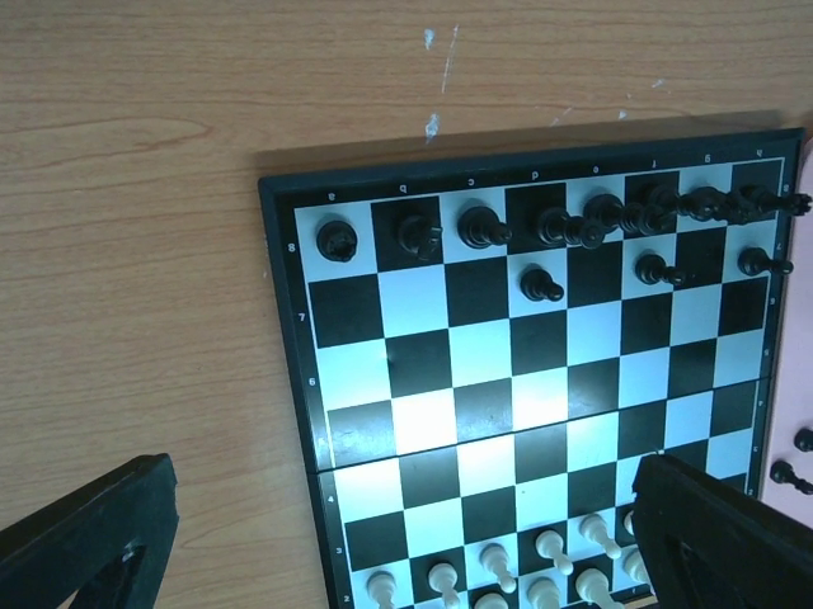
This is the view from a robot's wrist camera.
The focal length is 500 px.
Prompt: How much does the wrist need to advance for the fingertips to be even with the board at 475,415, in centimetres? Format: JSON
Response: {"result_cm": 13.7}

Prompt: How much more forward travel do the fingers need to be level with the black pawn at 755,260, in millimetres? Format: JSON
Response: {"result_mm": 181}

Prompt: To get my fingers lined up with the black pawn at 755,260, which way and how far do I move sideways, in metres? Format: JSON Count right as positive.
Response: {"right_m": 0.189}

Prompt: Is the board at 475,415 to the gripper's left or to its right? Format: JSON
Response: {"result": "right"}

